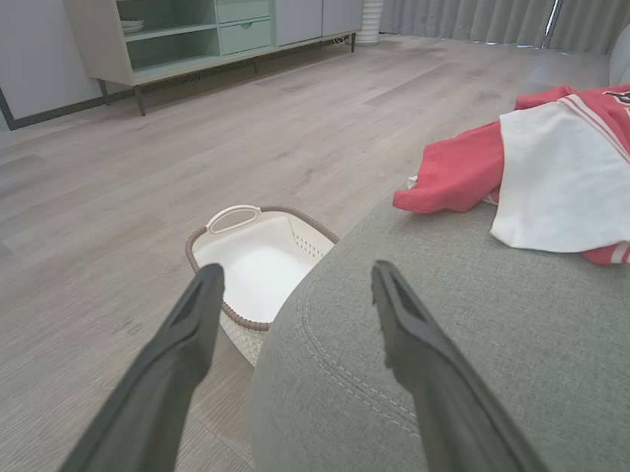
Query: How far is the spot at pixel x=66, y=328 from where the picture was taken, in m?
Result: ~0.678 m
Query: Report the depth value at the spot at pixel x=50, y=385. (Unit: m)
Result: ~0.580 m
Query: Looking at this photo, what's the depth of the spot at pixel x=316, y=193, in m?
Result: ~1.112 m
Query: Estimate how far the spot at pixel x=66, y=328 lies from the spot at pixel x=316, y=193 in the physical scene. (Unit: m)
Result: ~0.714 m
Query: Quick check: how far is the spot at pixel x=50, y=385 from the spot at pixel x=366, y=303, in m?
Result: ~0.604 m
